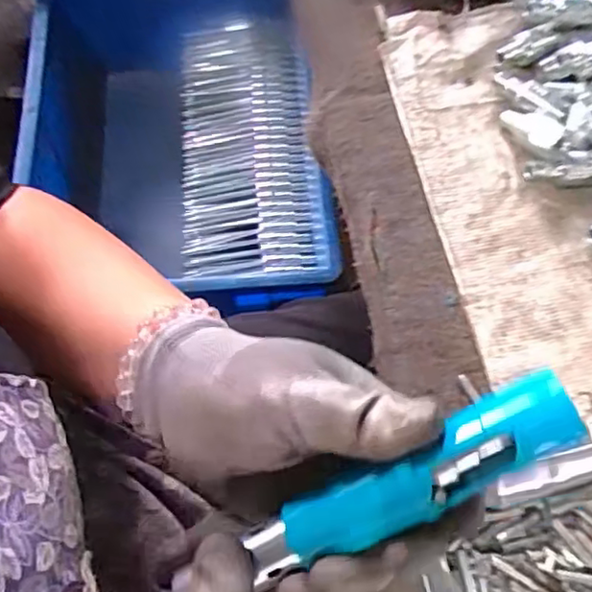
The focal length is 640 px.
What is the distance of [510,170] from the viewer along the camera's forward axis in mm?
414

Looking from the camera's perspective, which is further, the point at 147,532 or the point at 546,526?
the point at 147,532

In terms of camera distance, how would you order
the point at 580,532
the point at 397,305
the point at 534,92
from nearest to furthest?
the point at 580,532, the point at 397,305, the point at 534,92

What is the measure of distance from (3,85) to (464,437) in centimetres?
87.2

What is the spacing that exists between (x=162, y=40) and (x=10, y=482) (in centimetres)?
63.5

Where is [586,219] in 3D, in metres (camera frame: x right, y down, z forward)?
(0.184, -0.049, 0.401)

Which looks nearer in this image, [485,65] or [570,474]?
[570,474]

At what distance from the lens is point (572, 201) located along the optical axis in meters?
0.409

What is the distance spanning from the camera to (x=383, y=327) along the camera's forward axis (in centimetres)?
37.1

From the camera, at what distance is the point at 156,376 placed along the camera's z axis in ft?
0.923

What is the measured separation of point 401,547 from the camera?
24.4 centimetres

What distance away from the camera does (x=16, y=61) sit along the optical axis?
84.6 centimetres

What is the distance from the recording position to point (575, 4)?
0.441 metres

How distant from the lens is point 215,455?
0.872 feet

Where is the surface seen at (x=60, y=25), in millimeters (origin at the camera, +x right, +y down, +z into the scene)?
(-268, -309, 731)

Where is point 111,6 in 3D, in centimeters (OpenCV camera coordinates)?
(-21.2, -33.3, 73.5)

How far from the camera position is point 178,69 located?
30.83 inches

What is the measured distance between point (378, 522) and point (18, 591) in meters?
0.139

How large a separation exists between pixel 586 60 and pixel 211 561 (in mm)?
382

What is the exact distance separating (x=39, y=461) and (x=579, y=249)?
32.2 centimetres

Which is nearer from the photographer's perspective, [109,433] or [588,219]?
[588,219]

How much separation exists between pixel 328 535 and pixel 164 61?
673 millimetres

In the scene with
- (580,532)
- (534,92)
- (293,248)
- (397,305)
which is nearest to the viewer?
(580,532)
